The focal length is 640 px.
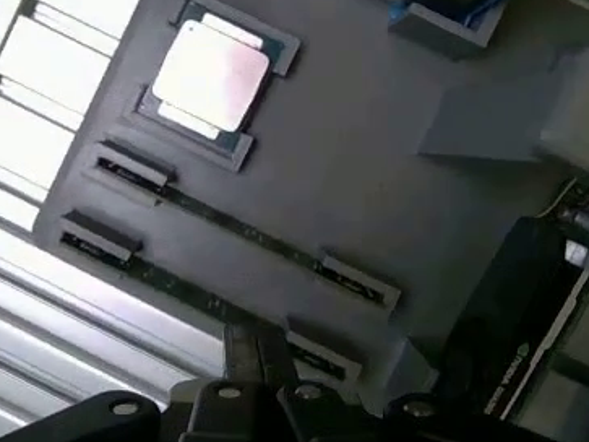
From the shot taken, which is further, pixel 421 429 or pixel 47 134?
pixel 47 134

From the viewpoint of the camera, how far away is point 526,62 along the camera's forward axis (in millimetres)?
297

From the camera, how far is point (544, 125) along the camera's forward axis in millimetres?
165

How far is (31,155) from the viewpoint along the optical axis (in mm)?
291

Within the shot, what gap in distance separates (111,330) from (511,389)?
0.177m

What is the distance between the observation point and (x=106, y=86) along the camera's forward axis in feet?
0.929

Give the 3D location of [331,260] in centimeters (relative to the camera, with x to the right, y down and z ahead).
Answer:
(1.5, 1.6, 27.8)

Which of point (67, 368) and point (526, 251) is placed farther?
point (67, 368)

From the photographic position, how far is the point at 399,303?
30.5cm

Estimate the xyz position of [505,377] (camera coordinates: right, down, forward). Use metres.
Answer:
(0.071, 0.053, 0.236)

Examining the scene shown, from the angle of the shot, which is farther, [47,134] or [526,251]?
[47,134]

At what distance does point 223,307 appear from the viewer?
0.973 feet

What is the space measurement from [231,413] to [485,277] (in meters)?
0.196

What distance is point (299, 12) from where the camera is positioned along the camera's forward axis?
0.937 feet

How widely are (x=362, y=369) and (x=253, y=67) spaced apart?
0.146 m

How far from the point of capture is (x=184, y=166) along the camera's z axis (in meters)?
0.290

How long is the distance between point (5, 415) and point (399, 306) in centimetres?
19.7

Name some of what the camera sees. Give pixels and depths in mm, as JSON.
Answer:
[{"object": "CPU", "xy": [210, 78], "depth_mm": 272}, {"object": "gray holder", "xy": [482, 125], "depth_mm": 224}, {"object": "ram", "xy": [231, 228], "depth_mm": 288}]
